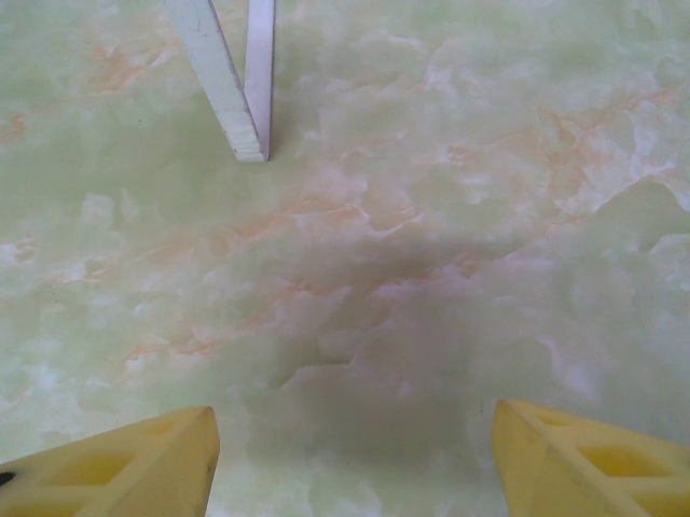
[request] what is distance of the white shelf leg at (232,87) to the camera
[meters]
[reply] 0.129 m
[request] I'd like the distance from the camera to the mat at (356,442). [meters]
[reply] 0.147 m
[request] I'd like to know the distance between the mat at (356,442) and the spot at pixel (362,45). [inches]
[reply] 6.8 in
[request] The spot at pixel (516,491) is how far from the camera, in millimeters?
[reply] 85 mm
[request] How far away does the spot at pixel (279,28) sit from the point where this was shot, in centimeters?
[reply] 19.8 cm
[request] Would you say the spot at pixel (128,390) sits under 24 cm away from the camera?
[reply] yep
